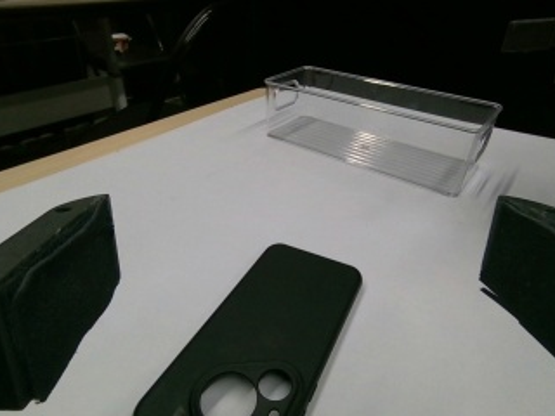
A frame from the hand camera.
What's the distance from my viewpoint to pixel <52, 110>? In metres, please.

approx. 1.612 metres

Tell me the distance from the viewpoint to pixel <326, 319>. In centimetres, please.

approx. 23.9 centimetres

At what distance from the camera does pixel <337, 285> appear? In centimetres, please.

approx. 26.6 centimetres

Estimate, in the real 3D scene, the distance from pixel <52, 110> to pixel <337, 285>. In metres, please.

approx. 1.755 metres

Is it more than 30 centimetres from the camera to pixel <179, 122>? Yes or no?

yes

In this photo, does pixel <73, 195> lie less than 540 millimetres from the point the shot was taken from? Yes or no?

yes

